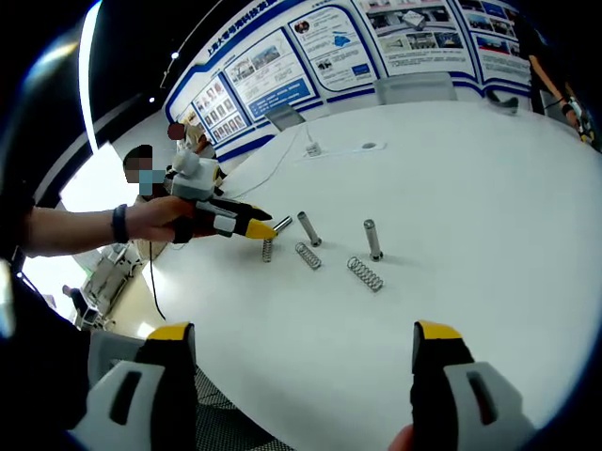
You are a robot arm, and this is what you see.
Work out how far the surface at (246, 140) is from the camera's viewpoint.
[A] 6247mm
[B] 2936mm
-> [B] 2936mm
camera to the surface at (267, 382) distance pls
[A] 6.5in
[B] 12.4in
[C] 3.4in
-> [A] 6.5in
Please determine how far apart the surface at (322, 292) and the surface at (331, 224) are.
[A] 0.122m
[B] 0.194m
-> [A] 0.122m
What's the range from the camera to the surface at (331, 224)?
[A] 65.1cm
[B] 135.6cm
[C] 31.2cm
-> [C] 31.2cm
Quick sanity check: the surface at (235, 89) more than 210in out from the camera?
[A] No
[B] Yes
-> [A] No
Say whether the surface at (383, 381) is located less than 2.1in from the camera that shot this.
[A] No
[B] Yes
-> [A] No
